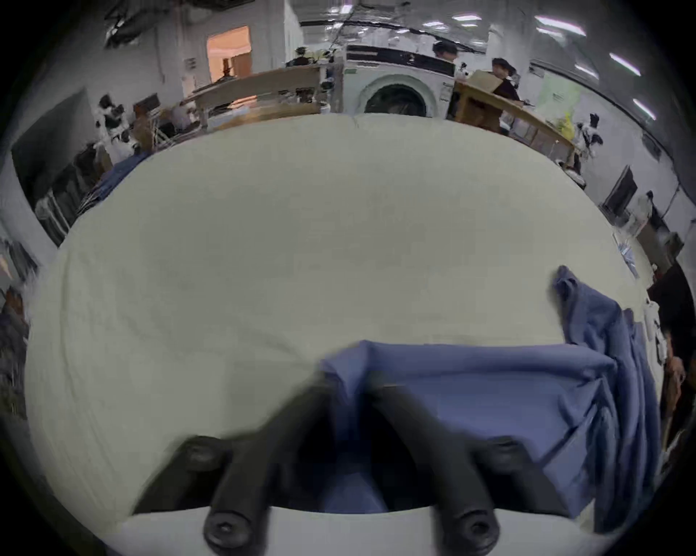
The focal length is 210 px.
Question: Give me the depth of point (364, 221).
Answer: 19.3 centimeters

Question: I want to know how far point (210, 413) is from the camera.
Answer: 10.8 centimeters

Question: is the camera less than 20 centimeters away from point (380, 154)
Yes or no?
Answer: no

Question: From the camera, how far is point (320, 201)?
Answer: 20.8 centimeters

Question: If I'm looking through this camera, how far away is point (512, 169)?
Answer: 32.1 centimeters

Question: How far are point (291, 275) and point (380, 154) from each other?
Answer: 24.6 centimeters

